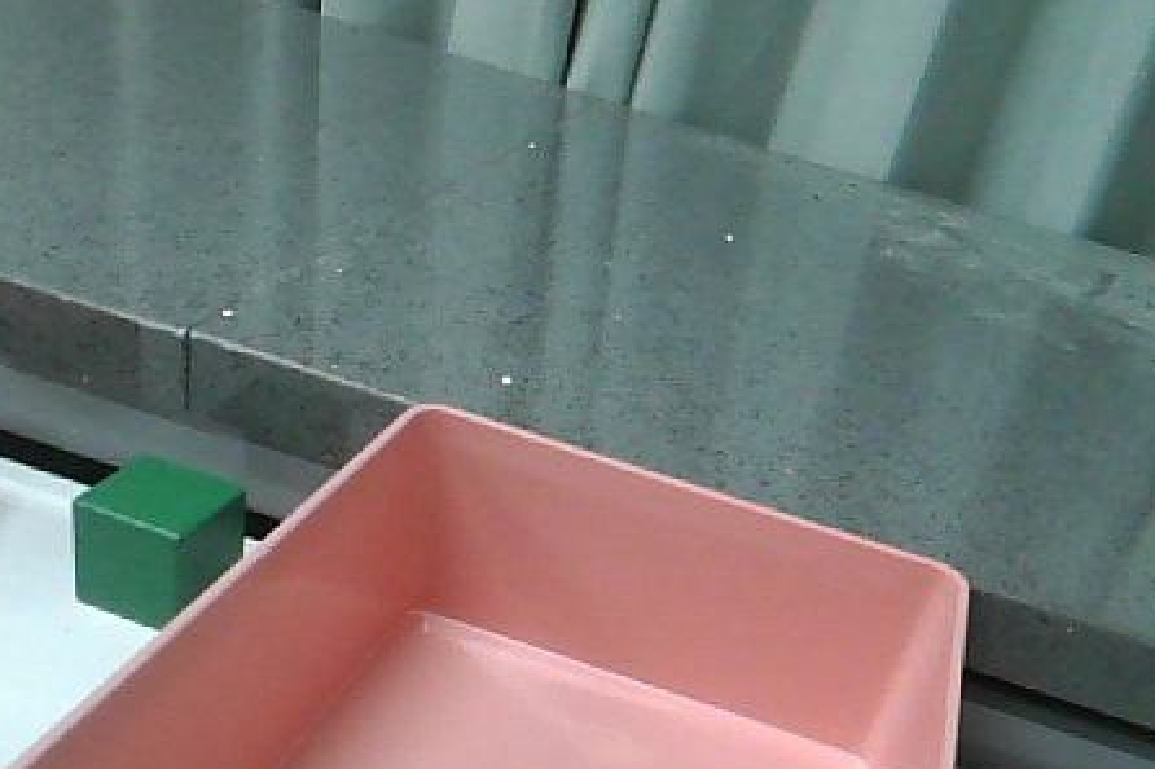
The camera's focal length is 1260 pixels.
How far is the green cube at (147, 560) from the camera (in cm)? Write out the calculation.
Physical span ≈ 6.6 cm
Endpoints: (131, 617), (175, 465)
Apparent span = √((175 - 131)² + (617 - 465)²) = 158 px
Distance from the camera = focal length · physical span / apparent span = 1260 · 6.6 / 158 = 52.6 cm
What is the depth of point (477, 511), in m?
0.536
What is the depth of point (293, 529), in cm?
43.5
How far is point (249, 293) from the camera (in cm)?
59.4
